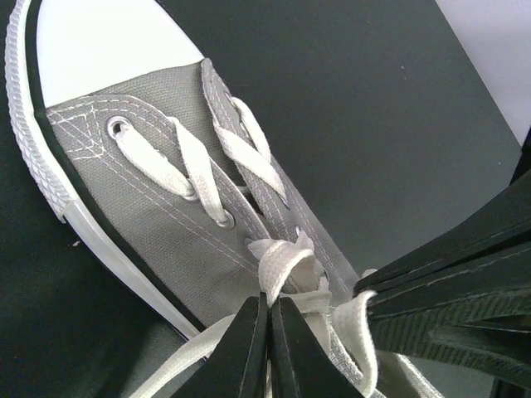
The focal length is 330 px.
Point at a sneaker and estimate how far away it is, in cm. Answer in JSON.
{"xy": [144, 155], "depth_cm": 11.4}
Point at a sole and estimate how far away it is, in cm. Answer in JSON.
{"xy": [48, 174], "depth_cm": 11.5}
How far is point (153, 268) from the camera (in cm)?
12.0
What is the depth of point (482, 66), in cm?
49.2
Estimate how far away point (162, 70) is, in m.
0.13
